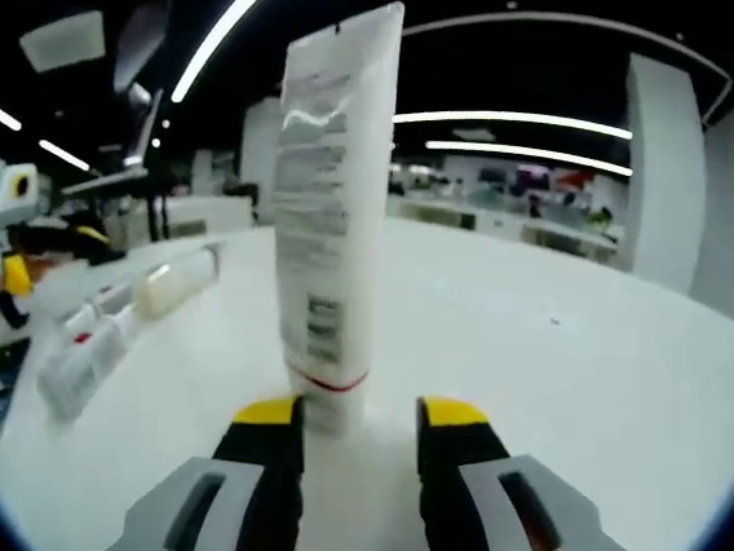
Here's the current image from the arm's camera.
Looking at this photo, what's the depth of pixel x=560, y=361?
Around 7.0 inches.

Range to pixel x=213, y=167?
It's about 158.3 inches away.

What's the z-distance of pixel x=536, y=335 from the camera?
Roughly 8.7 inches from the viewpoint.

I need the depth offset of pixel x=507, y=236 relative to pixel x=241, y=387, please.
Close to 71.5 inches.

